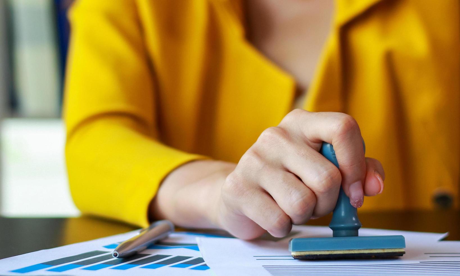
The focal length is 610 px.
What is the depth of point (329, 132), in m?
0.429
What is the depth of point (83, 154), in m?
0.714
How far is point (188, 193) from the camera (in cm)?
58.4
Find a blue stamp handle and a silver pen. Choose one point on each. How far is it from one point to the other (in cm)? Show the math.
Blue stamp handle: at (342, 205), depth ≈ 44.8 cm
Silver pen: at (144, 238), depth ≈ 48.4 cm
Difference across the image ≈ 15.4 cm
Depth difference = 48.4 - 44.8 = 3.6 cm
Straight-line distance = √(difference across the image² + depth difference²) = √(15.4² + 3.6²) = 15.8 cm
